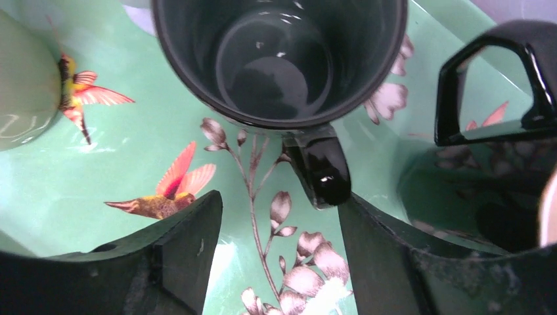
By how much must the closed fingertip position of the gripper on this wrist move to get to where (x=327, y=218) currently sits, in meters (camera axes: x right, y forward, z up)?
(0.031, 0.039, -0.020)

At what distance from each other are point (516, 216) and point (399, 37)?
0.07m

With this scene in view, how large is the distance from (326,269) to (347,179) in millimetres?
102

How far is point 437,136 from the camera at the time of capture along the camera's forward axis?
15.5 cm

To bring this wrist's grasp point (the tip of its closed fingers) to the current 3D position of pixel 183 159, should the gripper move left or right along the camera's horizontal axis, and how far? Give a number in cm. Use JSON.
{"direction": "left", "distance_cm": 6.2}

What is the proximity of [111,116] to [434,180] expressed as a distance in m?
0.19

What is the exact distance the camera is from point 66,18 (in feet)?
0.59

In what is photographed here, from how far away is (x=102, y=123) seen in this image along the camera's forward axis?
18.0 cm

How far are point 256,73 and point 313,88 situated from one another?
0.04m

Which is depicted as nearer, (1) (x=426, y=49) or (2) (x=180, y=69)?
(2) (x=180, y=69)

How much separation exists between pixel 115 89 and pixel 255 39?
95 millimetres

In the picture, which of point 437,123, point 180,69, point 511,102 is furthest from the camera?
point 511,102

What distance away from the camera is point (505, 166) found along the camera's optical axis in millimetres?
102

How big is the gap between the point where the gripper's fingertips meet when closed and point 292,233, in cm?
4.9

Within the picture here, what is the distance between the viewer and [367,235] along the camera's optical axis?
100 mm

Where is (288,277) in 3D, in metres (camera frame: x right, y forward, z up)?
(0.005, 0.187, -0.078)

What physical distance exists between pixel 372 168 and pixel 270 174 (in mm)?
68

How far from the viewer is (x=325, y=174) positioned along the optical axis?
4.30 inches

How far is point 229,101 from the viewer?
0.598 ft

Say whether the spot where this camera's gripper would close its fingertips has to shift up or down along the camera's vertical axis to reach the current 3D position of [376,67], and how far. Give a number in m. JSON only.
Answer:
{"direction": "up", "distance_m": 0.055}

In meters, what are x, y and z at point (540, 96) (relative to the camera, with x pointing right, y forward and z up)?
(0.086, 0.094, 0.022)

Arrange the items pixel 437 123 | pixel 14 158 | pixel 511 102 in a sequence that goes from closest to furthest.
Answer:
pixel 437 123
pixel 14 158
pixel 511 102

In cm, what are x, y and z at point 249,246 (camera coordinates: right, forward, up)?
(-2.0, 18.6, -5.6)

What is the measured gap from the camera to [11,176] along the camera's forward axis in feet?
0.58

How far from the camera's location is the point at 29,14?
0.582 ft

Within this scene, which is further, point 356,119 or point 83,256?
point 356,119

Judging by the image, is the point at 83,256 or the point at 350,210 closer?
the point at 83,256
